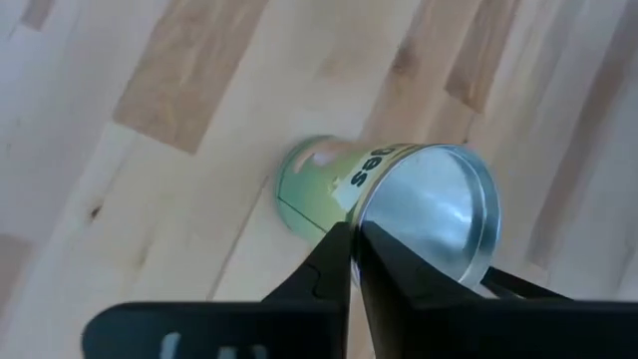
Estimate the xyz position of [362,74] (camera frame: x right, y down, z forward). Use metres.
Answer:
(0.023, -0.066, 0.199)

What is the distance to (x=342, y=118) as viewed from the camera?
0.20 m

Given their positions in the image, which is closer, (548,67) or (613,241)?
(548,67)

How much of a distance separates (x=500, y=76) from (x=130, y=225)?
0.26 m

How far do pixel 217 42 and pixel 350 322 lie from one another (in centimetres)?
18.6

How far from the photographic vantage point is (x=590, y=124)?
0.27 m

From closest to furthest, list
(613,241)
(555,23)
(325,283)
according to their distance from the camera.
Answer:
1. (325,283)
2. (555,23)
3. (613,241)

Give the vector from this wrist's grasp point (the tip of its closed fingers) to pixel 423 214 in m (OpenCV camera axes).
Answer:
(0.028, -0.006, 0.019)

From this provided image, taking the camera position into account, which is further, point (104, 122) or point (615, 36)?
point (615, 36)

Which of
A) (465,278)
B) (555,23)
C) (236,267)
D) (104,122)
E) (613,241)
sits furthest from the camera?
(613,241)

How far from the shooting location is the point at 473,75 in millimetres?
224

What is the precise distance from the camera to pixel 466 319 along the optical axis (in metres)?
0.04

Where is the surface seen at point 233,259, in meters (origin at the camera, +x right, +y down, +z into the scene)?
(-0.051, 0.044, 0.185)

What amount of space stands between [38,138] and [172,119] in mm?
59

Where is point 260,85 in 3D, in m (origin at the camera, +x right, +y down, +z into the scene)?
(-0.035, -0.054, 0.181)

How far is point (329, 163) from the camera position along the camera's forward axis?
146mm

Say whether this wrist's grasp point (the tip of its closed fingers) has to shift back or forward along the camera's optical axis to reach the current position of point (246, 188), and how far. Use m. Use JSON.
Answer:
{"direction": "forward", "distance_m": 0.074}

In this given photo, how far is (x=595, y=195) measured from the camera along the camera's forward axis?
27.5cm

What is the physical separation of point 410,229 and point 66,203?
0.531ft

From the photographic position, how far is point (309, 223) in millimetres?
145

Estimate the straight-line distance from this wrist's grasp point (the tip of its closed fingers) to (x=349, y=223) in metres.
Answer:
0.008

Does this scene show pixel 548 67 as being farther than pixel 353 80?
Yes

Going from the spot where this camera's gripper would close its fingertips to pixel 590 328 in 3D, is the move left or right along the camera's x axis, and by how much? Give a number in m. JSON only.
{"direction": "right", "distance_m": 0.019}

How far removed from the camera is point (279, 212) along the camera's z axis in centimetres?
19.0

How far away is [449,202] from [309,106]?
9.9 centimetres

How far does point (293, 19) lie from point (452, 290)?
0.559 feet

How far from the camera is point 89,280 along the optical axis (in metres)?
0.16
